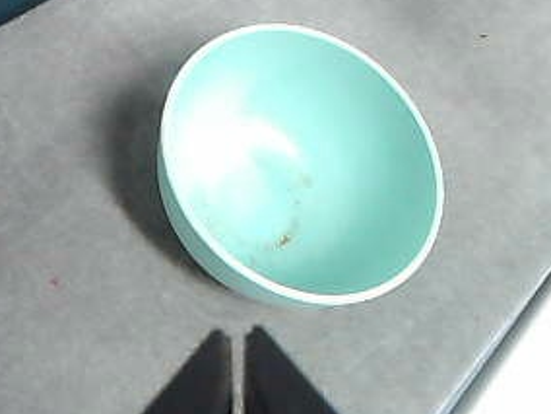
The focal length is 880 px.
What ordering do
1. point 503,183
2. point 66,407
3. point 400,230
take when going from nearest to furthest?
point 66,407 → point 400,230 → point 503,183

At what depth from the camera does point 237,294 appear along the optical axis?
1.228 ft

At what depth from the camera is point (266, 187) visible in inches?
15.72

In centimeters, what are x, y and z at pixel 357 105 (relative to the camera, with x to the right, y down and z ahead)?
(3.7, -4.6, 39.6)

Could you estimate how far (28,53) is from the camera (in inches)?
14.80

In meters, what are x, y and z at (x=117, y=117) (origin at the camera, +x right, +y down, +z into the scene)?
(-0.069, -0.039, 0.382)

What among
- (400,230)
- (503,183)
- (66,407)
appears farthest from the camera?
(503,183)

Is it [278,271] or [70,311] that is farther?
[278,271]

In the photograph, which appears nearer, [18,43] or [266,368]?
[266,368]

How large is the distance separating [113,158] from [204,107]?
5.0 cm

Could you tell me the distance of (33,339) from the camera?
0.33 m

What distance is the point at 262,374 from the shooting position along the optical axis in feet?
0.35

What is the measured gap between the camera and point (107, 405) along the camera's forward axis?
335 mm

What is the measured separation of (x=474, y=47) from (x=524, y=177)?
79 millimetres

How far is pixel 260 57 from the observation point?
0.39 metres

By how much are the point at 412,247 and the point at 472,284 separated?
81 millimetres

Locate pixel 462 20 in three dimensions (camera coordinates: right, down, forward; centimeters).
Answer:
(10.5, -10.4, 49.1)

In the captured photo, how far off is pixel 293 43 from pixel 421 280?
124mm

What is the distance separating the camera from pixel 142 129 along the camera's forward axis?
385 mm

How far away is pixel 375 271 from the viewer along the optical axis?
14.18 inches

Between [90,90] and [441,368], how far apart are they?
197 mm

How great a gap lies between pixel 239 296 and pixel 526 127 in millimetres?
199

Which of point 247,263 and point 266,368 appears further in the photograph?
point 247,263
